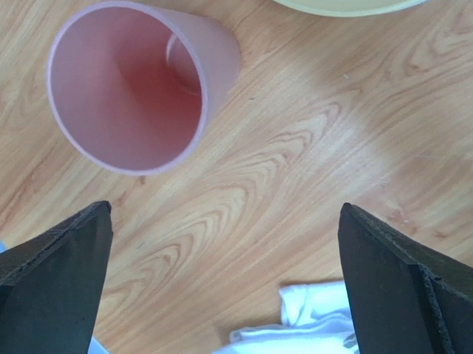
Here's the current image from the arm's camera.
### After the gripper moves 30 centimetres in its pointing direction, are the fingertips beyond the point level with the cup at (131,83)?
Yes

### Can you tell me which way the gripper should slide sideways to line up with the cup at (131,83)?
Left

